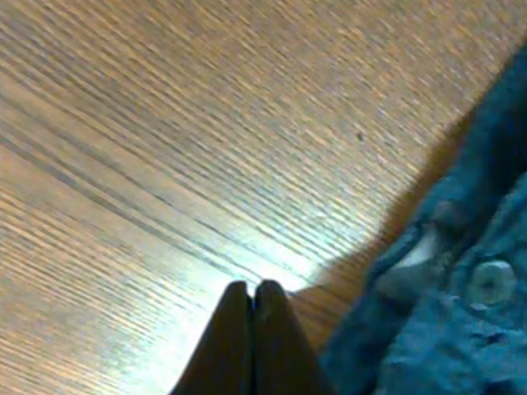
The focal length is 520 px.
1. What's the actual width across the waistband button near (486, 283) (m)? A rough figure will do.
Probably around 0.02 m.
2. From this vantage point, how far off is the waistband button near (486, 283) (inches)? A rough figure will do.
7 in.
